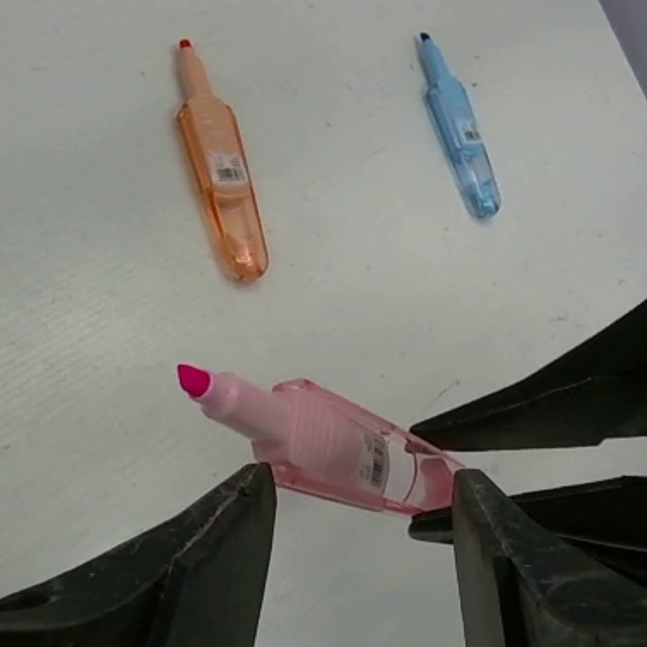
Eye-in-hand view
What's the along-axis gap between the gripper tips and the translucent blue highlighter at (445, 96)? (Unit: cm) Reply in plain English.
In the gripper's forward direction, the gap from the tips to the translucent blue highlighter at (445, 96) measures 31.6 cm.

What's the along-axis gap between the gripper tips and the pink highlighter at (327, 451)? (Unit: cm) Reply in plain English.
In the gripper's forward direction, the gap from the tips to the pink highlighter at (327, 451) measures 1.6 cm.

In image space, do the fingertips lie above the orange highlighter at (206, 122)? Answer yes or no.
No.

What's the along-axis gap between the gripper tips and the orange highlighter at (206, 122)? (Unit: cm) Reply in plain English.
In the gripper's forward direction, the gap from the tips to the orange highlighter at (206, 122) measures 21.3 cm.

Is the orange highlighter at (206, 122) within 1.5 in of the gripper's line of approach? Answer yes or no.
No.

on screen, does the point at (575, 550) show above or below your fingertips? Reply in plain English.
The point at (575, 550) appears below the fingertips in the photo.

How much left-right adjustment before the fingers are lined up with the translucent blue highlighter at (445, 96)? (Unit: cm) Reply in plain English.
The side-to-side move that centers the gripper on the translucent blue highlighter at (445, 96) is 3.9 cm to the right.

